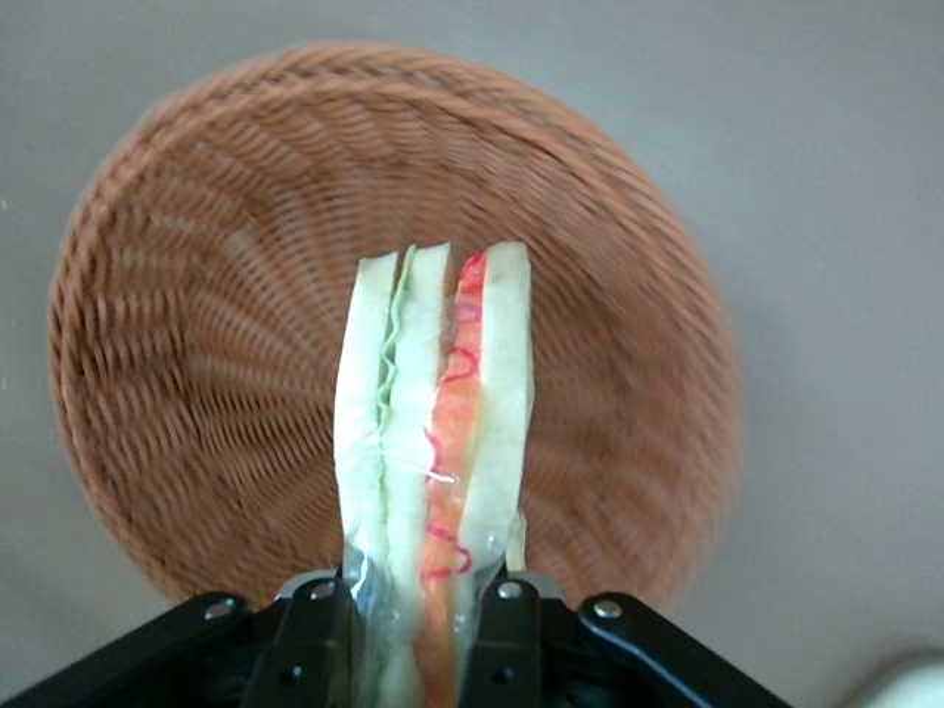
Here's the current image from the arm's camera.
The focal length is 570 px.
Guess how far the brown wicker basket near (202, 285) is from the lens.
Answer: Looks like 27.7 centimeters.
